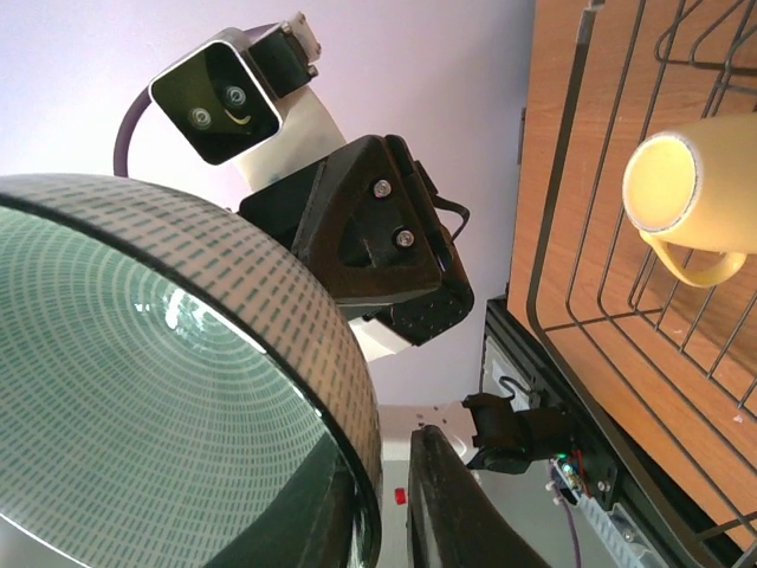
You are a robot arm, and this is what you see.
**Tell me the x, y, z offset in centimetres from the gripper's fingertips to the yellow mug, along camera axes x forward, y left, z up.**
(14.5, -16.3, 8.7)

